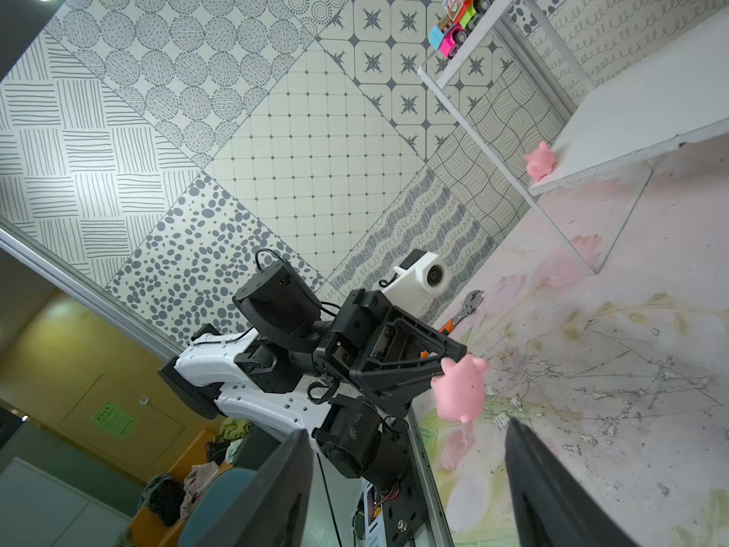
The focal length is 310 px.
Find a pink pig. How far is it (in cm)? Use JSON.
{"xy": [457, 388], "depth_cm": 19.5}
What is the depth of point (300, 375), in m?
0.336
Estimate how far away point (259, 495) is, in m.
0.067
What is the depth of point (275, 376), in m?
0.319
